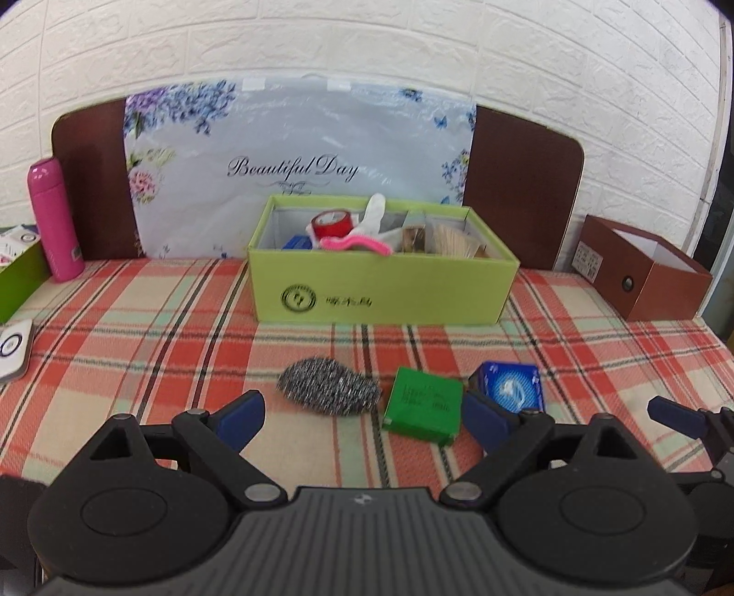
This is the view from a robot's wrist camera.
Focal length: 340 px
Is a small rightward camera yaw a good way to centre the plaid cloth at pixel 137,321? no
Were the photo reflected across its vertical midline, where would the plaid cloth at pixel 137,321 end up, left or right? right
